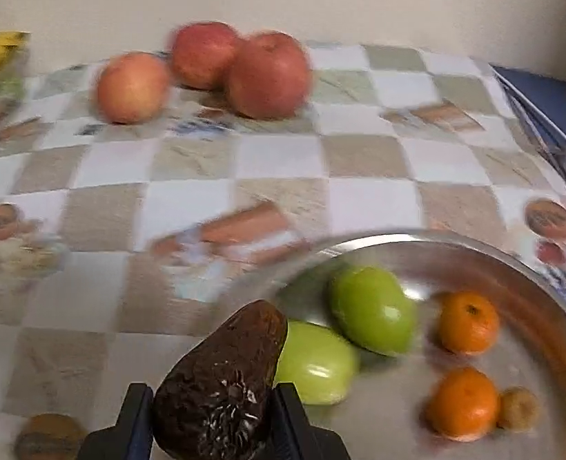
Work out how far the spot at pixel (84, 136) is from the camera's viewpoint.
=> 35.9cm
Please tell me the depth of the spot at pixel (48, 286) as seen from the camera.
=> 25.2cm
Guess how far the spot at pixel (242, 342) is from the lens.
=> 12.3cm
Please report the distance between the lens and the spot at pixel (197, 381).
=> 10.3cm
How long would a straight line from the spot at pixel (197, 381) to the spot at pixel (242, 342) be?
=> 2.3cm
Estimate the distance from the camera to the spot at pixel (368, 129).
=> 35.3cm
